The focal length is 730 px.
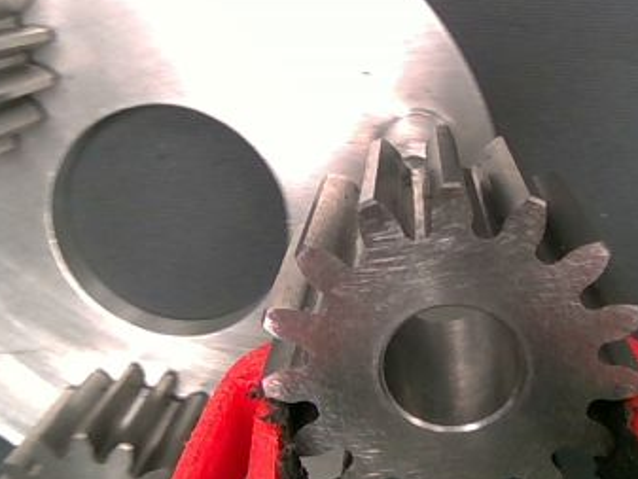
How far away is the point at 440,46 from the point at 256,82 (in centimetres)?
3.5

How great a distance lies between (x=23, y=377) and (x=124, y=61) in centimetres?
7.4

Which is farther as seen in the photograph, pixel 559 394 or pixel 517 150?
pixel 517 150

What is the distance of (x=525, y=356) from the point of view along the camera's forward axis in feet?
0.25

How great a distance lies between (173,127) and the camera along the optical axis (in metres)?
0.15

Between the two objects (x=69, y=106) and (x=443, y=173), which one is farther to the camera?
(x=69, y=106)

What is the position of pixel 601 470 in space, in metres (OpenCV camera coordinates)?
(0.033, 0.027, 0.086)

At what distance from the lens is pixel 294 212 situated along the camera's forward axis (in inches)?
5.71

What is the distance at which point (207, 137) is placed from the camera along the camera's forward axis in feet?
0.48

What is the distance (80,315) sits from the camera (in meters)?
0.16

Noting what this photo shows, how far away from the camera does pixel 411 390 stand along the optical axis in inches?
3.28

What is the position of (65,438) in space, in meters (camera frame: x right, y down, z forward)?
(-0.048, 0.038, 0.147)

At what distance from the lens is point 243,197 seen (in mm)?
151

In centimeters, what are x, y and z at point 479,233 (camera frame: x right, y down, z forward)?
(1.6, -0.1, 7.3)

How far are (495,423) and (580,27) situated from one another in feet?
0.29

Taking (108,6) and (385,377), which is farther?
(108,6)

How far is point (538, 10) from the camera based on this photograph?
13.4 cm

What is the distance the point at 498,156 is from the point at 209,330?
0.09m

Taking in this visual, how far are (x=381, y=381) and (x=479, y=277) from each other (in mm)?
16

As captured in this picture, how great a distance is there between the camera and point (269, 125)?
5.47 inches

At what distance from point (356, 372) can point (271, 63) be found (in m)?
0.07
